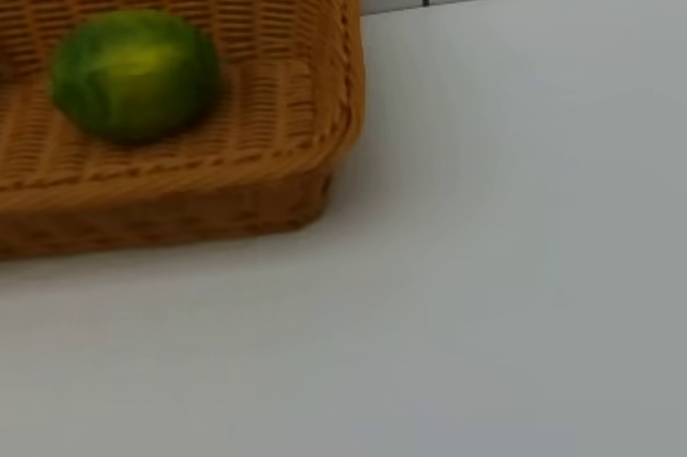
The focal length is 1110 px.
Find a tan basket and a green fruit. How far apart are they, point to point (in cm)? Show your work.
Tan basket: pixel (6, 183), depth ≈ 49.6 cm
Green fruit: pixel (136, 74), depth ≈ 54.6 cm
Offset across the image ≈ 7.2 cm
Depth offset = 54.6 − 49.6 = 5.0 cm
Total distance = √(offset across the image² + depth offset²) = √(7.2² + 5.0²) = 8.8 cm
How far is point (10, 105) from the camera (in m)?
0.613
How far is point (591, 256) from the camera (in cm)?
51.8
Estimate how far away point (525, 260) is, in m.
0.519
